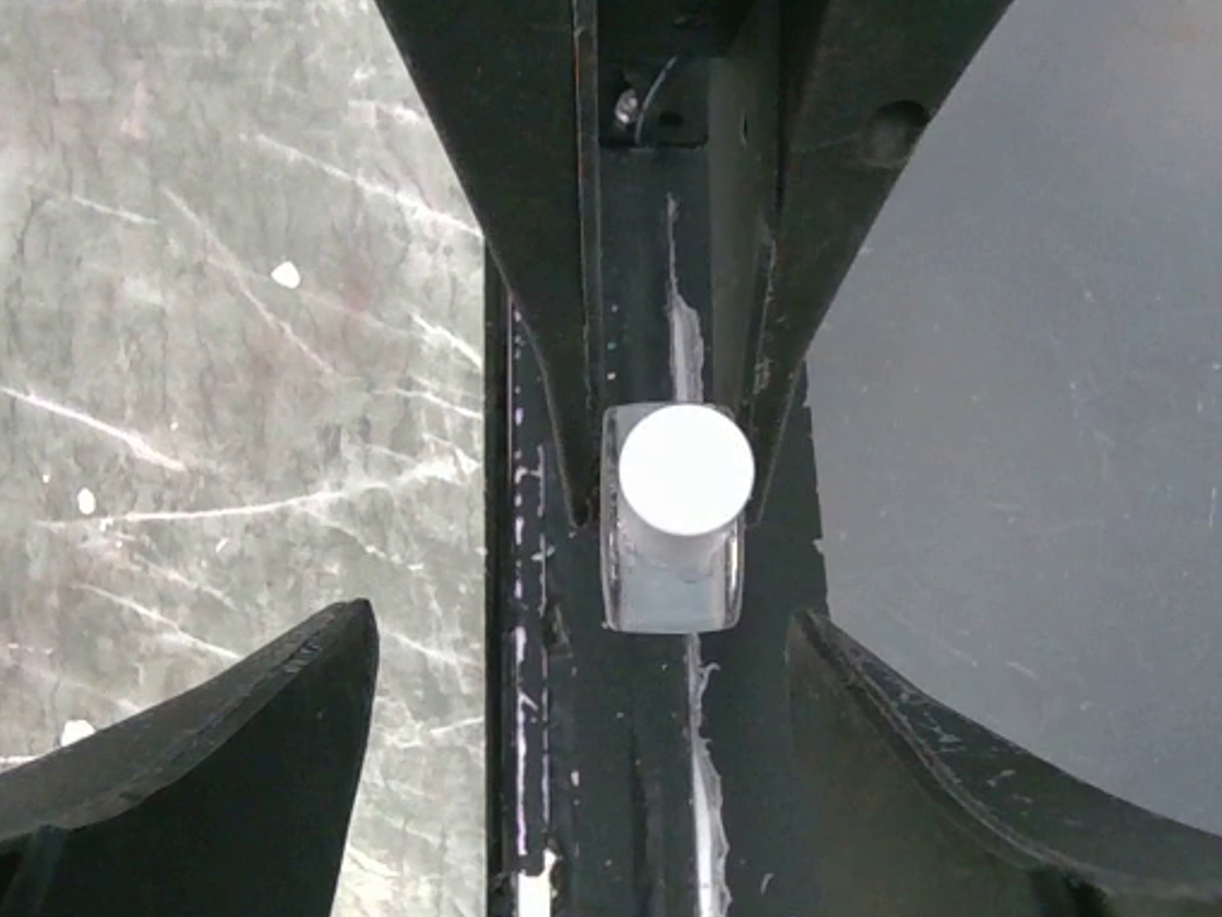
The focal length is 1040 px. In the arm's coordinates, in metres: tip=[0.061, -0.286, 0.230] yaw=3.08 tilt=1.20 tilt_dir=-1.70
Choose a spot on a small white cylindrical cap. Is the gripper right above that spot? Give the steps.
Small white cylindrical cap: pixel (687, 457)
Spot straight below the gripper: (486, 751)
Offset right in the picture ~ 0.006 m
Offset up in the picture ~ 0.013 m
Picture right, in the arm's axes = (cos(yaw), sin(yaw)) = (cos(3.08), sin(3.08)) = (-0.998, 0.062)
Picture up, in the arm's axes = (-sin(yaw), cos(yaw)) = (-0.062, -0.998)
Move = offset right * picture right + offset up * picture up = 0.006 * (-0.998, 0.062) + 0.013 * (-0.062, -0.998) = (-0.007, -0.013) m
Goal = tip + move = (0.061, -0.286) + (-0.007, -0.013) = (0.054, -0.299) m
Length of the move = sqrt((-0.007)**2 + (-0.013)**2) = 0.015 m
Lined up (within 0.02 m)? 0.015 < 0.02, so yes
